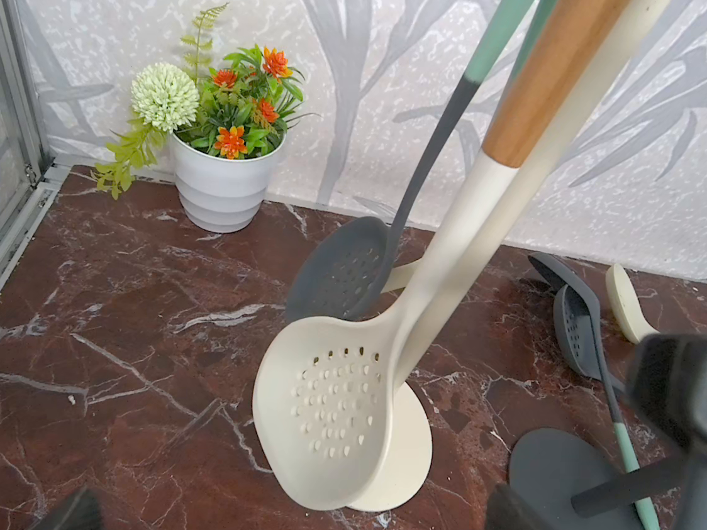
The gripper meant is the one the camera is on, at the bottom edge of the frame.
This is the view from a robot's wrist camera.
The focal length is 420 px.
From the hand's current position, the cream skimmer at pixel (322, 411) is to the right.
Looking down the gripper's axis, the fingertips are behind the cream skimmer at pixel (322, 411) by 14.4 cm.
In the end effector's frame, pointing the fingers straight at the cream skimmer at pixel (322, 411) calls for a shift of 1.7 cm to the right and 11.2 cm down.
